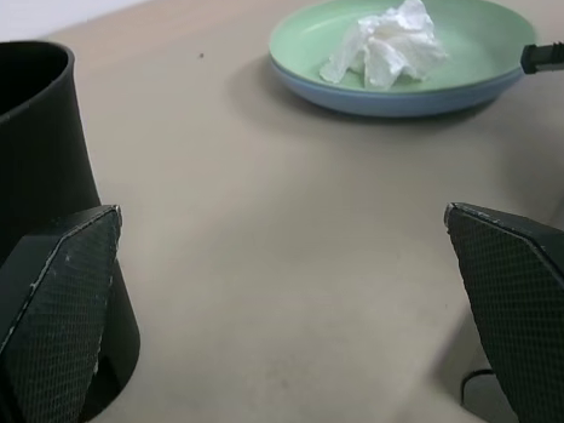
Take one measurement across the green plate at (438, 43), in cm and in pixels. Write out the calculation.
Physical size ~ 17.6 cm
Edge pixels: (270, 43), (533, 43)
Apparent size = 533 - 270 = 263 px
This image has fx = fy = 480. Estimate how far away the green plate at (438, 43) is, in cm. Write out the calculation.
Distance from the camera = focal length * physical size / apparent size = 480 * 17.6 / 263 = 32.1 cm
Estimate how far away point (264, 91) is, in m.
0.36
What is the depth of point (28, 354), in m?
0.06
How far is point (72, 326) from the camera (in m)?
0.07
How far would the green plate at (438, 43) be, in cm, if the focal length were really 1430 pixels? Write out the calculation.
Distance from the camera = focal length * physical size / apparent size = 1430 * 17.6 / 263 = 95.7 cm
